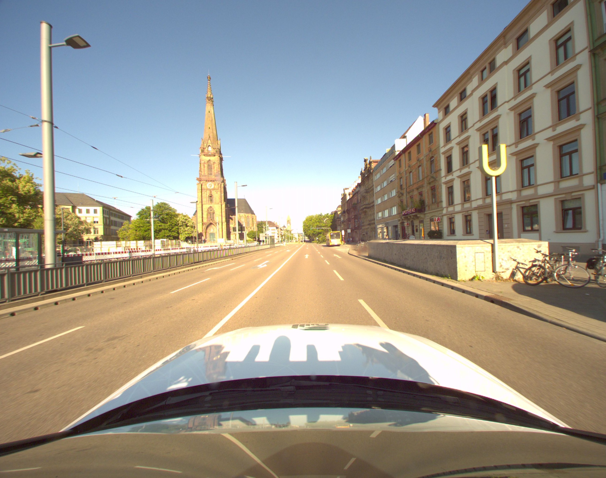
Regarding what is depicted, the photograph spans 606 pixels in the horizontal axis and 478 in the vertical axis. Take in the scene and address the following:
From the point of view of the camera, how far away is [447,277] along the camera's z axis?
26.2ft

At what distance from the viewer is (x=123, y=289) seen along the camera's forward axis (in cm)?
919

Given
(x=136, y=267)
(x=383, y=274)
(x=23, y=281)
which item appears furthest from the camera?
(x=136, y=267)

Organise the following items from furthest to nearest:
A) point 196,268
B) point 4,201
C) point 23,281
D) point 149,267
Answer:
point 4,201 → point 196,268 → point 149,267 → point 23,281

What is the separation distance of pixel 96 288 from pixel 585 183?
25.0 metres

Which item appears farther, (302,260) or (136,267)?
(302,260)

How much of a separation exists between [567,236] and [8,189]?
81131mm

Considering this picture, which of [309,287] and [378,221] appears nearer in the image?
[309,287]

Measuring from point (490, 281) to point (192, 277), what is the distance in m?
12.4

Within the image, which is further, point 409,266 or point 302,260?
point 302,260

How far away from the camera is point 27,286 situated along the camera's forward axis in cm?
671

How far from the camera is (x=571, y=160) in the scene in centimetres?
1425

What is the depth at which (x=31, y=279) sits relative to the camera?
6837 mm

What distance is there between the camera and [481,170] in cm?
749

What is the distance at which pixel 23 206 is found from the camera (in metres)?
52.6

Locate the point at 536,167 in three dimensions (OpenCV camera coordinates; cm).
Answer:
(1599, -482, 1579)

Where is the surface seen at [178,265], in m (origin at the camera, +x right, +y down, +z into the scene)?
(-8.20, 1.72, 14.38)

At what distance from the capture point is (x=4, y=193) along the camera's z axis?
4479 centimetres

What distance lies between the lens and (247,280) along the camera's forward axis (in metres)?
9.44

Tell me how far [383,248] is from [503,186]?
12.4 meters

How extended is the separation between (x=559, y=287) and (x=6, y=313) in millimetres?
14911

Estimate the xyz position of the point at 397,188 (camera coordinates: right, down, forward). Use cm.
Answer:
(1587, -853, 4007)

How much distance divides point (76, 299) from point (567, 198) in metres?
25.0
